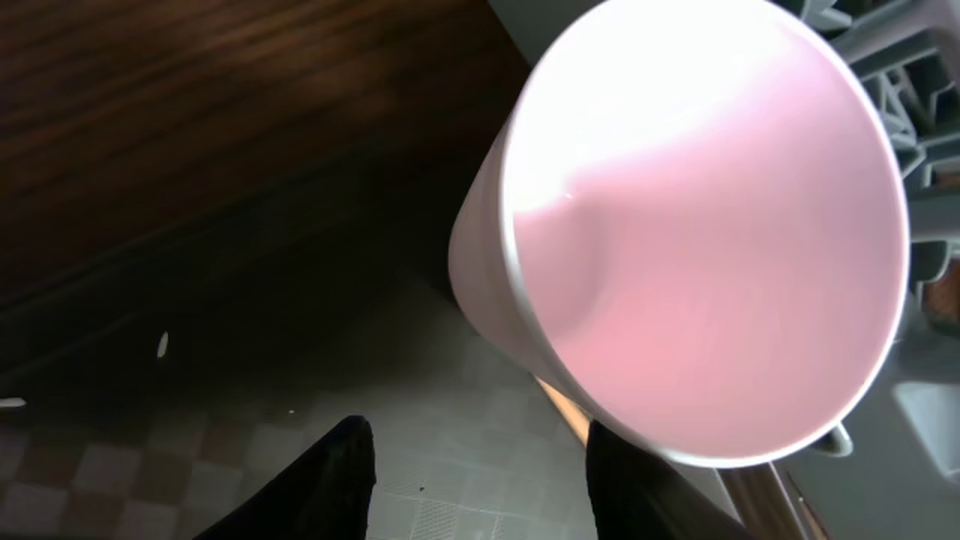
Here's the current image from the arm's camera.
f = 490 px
1. What's the left-right separation from the fingertips to the pink cup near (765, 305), in inches?
2 inches right
2. Camera-to-pink cup range, in inches?
4 inches
